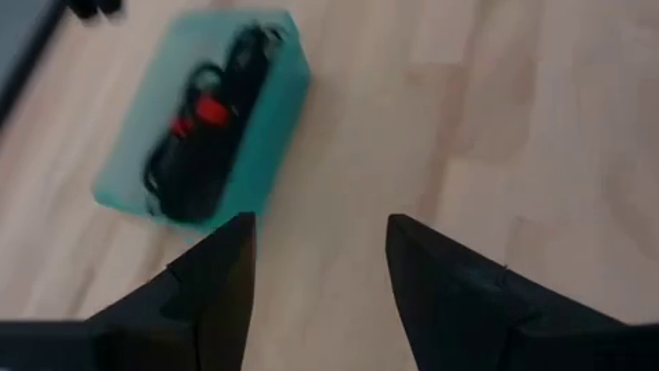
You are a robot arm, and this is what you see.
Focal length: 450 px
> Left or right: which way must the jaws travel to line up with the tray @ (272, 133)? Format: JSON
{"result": "left"}
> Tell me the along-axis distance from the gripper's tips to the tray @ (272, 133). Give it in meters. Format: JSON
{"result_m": 0.261}
